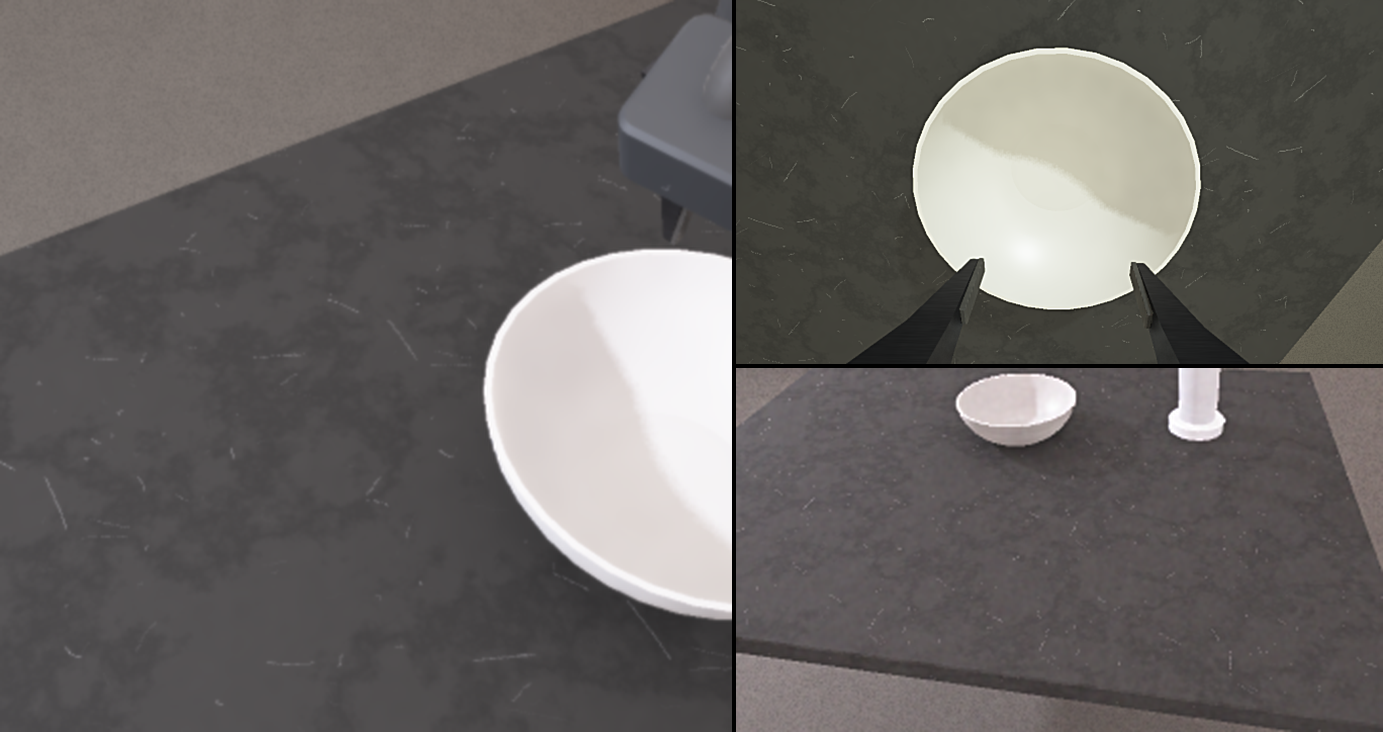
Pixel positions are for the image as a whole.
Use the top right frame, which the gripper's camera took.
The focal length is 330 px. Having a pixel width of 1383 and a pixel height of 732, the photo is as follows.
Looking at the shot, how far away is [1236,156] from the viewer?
0.912 ft

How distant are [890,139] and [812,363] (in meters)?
0.313

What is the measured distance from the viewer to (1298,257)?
0.318 metres

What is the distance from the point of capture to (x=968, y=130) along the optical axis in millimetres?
245

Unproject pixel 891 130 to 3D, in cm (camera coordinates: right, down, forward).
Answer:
(-14.1, -4.4, 27.3)

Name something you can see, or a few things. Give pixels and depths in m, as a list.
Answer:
- bowl (1056, 177): 0.284 m

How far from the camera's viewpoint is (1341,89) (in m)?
0.255

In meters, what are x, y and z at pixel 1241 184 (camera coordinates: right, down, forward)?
(0.162, 0.002, 0.288)

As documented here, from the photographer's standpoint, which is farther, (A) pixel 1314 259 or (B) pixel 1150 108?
(A) pixel 1314 259

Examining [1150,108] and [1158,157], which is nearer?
[1150,108]

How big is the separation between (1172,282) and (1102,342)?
108 mm

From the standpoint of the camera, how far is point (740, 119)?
271mm

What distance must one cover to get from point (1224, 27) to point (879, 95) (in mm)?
270

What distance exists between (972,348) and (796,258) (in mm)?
205

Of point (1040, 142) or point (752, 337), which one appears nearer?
point (1040, 142)

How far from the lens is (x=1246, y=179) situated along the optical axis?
28.6 cm

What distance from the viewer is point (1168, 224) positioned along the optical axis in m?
0.251

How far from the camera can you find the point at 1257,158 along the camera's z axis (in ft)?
0.915
